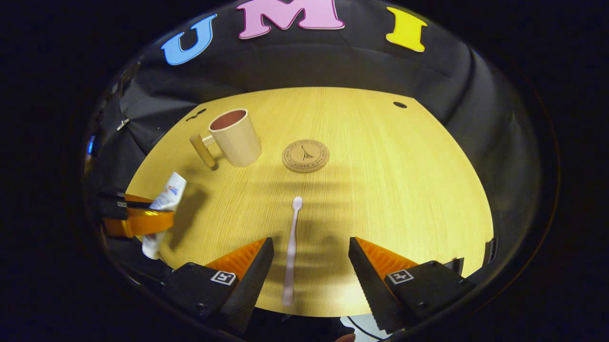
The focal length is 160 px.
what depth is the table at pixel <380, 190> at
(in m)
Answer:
0.231
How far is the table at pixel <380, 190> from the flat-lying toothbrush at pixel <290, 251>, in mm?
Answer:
177
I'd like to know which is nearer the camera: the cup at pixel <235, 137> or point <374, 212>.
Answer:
point <374, 212>
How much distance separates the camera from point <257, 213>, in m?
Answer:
0.226
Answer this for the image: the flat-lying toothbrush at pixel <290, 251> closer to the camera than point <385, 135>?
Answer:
Yes
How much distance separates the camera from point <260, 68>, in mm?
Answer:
459
